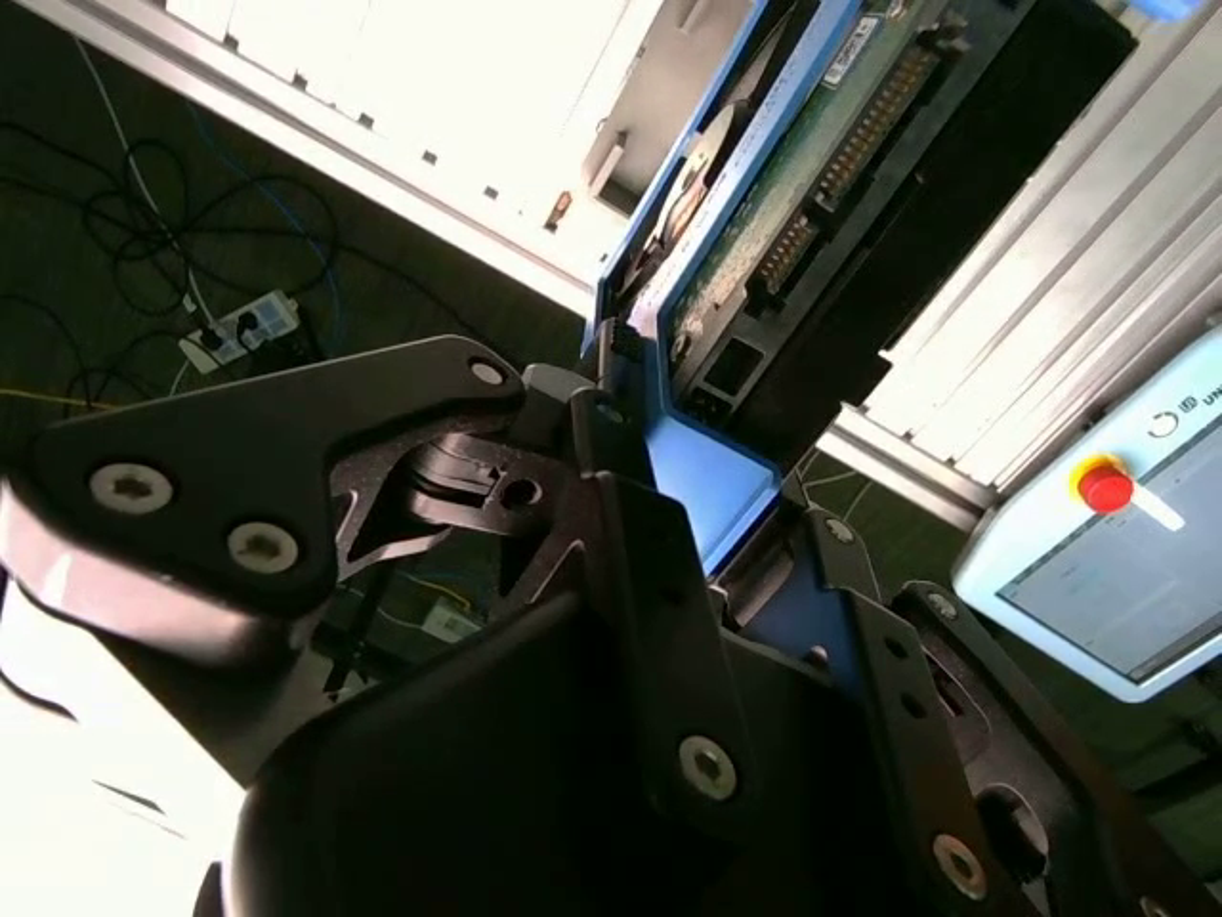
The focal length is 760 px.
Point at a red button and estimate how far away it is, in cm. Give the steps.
Pixel: (1104, 488)
Edges: (1088, 471), (1123, 506)
Apparent size = sqrt((1123 - 1088)^2 + (506 - 471)^2) = 49 px
True size: about 3.0 cm
Distance from the camera = focal length * true size / apparent size = 760 * 3.0 / 49 = 46.5 cm
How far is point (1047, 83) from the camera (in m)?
0.11
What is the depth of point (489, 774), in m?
0.06
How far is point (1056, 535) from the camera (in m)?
0.51
